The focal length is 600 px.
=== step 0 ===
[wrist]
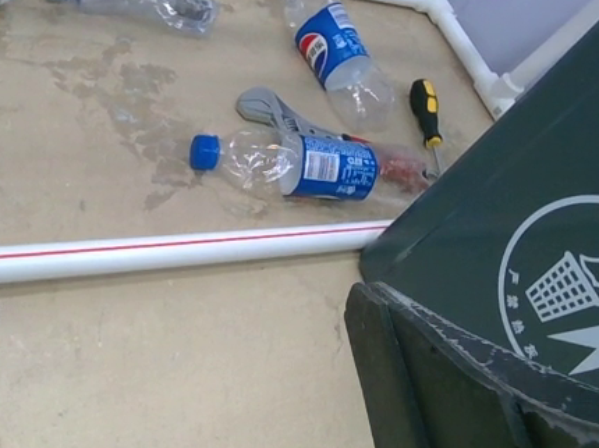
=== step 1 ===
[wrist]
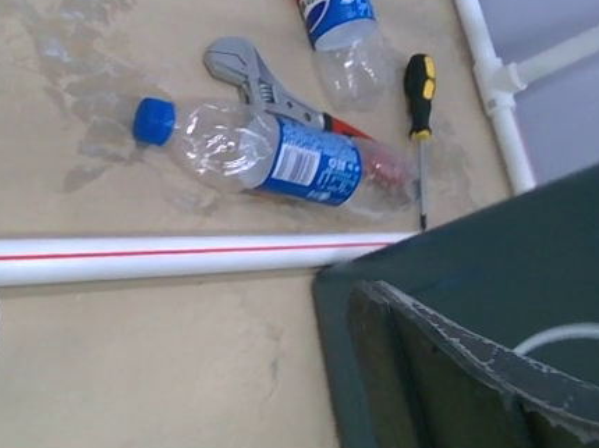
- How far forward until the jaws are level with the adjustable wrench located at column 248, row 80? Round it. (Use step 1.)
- around 0.31 m
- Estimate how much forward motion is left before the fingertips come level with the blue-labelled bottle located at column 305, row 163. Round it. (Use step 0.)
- around 0.30 m
